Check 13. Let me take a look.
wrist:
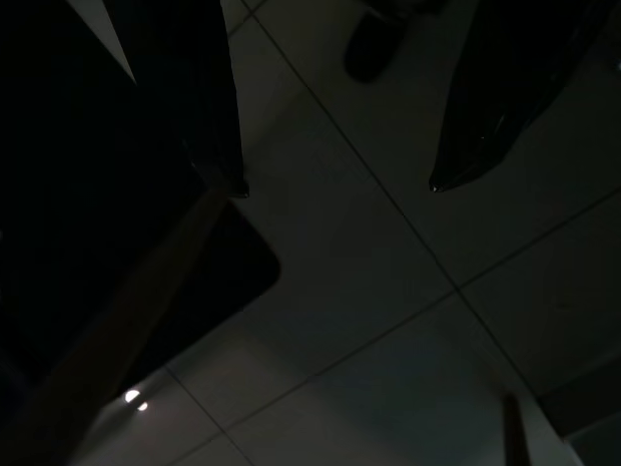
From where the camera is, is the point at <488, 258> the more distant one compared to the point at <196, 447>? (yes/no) No.
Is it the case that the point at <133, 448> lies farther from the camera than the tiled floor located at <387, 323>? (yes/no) Yes.
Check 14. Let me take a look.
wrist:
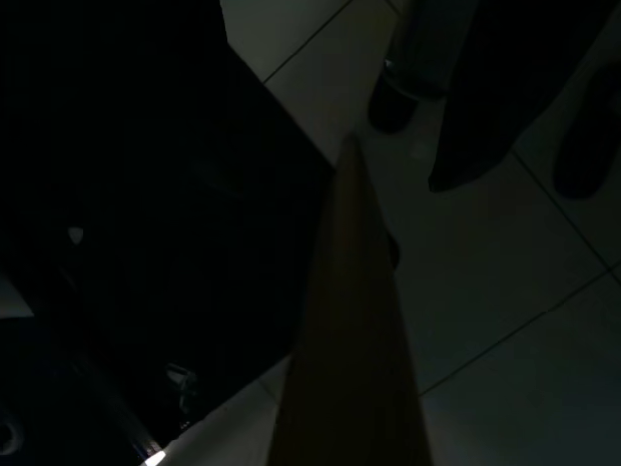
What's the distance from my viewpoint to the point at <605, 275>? 0.625 meters.
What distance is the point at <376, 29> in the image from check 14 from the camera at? 0.608 meters.
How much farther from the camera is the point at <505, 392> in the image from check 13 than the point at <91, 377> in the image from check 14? 0.175 meters.
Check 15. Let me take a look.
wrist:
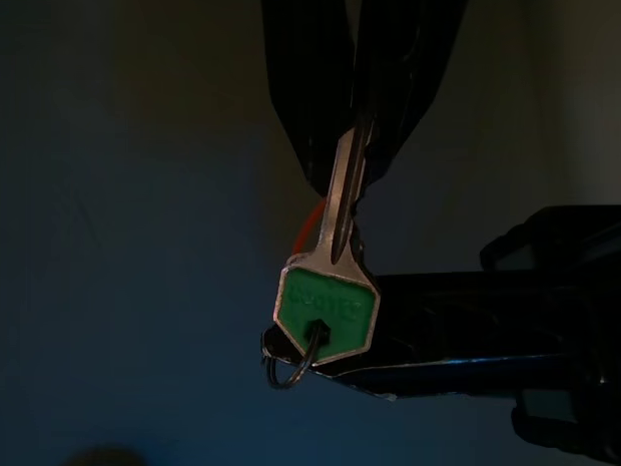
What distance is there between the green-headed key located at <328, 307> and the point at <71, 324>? 0.170 meters.
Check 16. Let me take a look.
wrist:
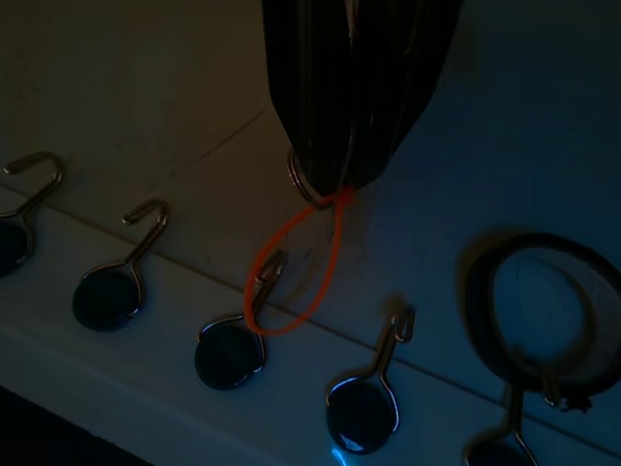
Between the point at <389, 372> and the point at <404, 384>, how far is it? 0.005 meters.
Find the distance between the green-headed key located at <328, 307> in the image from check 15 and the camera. 0.085 meters.
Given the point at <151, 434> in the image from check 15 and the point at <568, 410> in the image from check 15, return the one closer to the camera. The point at <568, 410> in the image from check 15.
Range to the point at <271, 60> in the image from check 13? 0.660 meters.
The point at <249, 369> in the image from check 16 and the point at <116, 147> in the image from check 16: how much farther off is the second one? 0.026 meters.
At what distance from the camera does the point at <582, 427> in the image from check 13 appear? 0.669 meters.
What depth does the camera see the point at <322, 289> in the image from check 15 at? 0.085 meters.
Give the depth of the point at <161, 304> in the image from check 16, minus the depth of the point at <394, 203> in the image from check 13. -0.577 meters.
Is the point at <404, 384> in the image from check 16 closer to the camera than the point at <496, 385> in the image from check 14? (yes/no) Yes.
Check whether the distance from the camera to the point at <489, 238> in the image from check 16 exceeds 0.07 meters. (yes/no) Yes.
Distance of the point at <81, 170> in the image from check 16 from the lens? 0.141 meters.
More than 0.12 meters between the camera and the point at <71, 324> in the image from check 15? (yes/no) Yes.
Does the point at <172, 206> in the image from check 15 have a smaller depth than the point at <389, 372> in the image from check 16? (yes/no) No.
